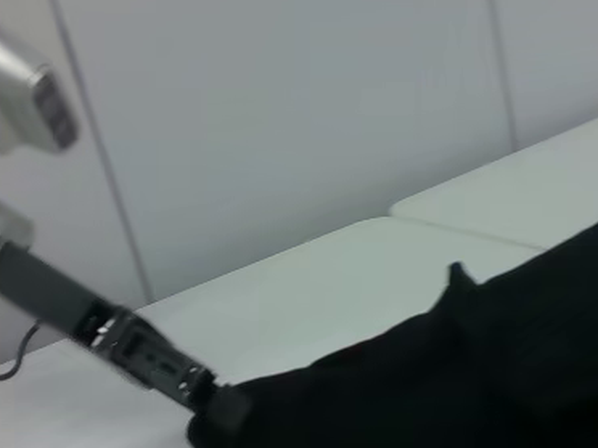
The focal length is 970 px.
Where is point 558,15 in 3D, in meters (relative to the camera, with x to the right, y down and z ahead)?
(0.259, -0.208, 0.981)

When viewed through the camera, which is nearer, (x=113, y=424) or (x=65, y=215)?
(x=113, y=424)

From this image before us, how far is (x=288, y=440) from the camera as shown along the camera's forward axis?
1.627 feet

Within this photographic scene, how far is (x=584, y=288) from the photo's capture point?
1.952ft

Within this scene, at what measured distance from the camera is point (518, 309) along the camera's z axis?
586 millimetres

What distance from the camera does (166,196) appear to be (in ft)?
2.798

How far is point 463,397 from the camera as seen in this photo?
1.634 ft

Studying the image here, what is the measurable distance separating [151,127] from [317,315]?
0.858 feet

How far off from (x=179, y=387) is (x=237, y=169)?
0.394 metres

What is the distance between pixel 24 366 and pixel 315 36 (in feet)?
1.262

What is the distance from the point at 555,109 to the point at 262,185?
0.329 m

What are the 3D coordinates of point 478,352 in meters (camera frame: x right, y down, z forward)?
(0.101, 0.072, 0.543)

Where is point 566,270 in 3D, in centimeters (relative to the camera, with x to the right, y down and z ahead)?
(17.4, 3.0, 62.8)

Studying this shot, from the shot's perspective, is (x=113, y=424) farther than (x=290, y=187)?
No

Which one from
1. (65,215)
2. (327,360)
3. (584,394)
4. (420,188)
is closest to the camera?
(584,394)

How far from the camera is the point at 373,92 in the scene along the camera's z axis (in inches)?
36.07

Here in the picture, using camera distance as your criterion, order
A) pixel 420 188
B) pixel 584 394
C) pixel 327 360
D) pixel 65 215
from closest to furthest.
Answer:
pixel 584 394 → pixel 327 360 → pixel 65 215 → pixel 420 188

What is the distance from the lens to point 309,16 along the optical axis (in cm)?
87.7

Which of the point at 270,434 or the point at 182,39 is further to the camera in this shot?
the point at 182,39

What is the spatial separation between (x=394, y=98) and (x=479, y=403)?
0.487m

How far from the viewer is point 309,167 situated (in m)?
0.903

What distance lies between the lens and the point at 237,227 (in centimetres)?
88.3

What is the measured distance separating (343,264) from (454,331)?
20.1 centimetres
